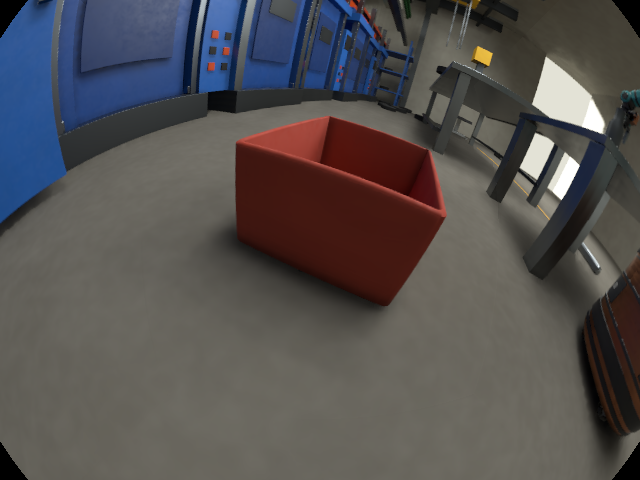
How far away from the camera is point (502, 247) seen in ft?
2.33

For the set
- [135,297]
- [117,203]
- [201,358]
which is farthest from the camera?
[117,203]

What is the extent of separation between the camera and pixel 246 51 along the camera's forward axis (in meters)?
1.22

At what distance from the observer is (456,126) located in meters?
4.90

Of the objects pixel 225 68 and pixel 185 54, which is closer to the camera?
pixel 185 54

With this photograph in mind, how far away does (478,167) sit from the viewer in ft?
6.31

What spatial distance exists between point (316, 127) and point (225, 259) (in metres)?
0.44

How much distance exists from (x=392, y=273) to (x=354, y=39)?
4.17 meters

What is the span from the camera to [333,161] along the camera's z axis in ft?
2.45

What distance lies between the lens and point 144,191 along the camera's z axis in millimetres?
544

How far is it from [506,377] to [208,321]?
0.60 m

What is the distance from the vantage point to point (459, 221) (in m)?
0.78

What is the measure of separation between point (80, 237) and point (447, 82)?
3368 millimetres

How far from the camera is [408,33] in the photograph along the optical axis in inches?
199.39

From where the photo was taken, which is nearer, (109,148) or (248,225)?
(248,225)

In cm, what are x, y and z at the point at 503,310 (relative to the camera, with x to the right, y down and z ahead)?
(49.4, 19.0, 45.3)

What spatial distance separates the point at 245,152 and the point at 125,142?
111.7 cm

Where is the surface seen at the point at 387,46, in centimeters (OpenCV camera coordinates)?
(204.1, -585.2, 492.4)

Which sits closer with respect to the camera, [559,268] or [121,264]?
[121,264]

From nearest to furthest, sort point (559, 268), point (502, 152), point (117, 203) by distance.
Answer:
point (117, 203)
point (559, 268)
point (502, 152)

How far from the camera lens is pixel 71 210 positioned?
1.330 ft

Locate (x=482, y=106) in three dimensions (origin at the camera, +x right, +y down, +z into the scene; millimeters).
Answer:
(2561, -2104, 2508)

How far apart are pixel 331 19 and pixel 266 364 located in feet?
12.38
